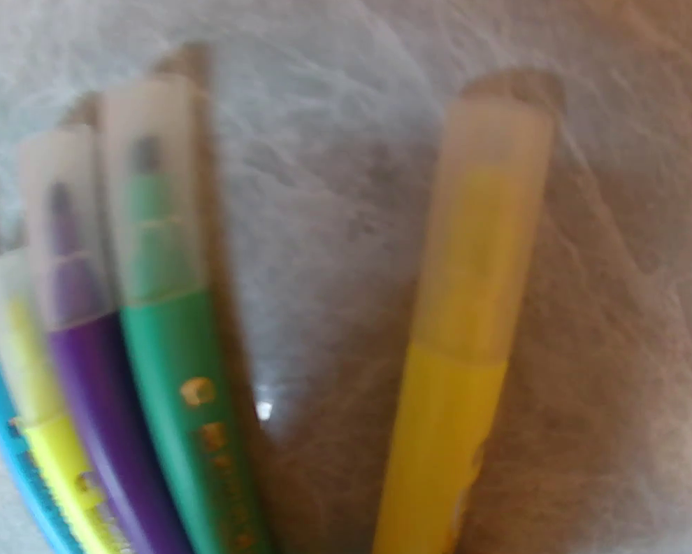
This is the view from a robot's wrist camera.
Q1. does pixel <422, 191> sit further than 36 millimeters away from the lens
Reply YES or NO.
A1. YES

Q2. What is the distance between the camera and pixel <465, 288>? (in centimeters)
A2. It's roughly 6 centimeters from the lens.

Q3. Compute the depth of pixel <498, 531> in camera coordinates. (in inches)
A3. Maybe 3 inches.

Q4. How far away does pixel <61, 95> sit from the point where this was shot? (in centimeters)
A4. Pixel <61, 95> sits about 8 centimeters away.

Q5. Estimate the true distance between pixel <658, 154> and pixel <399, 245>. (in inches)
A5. Roughly 2 inches.

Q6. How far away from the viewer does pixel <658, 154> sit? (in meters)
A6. 0.06 meters or so.

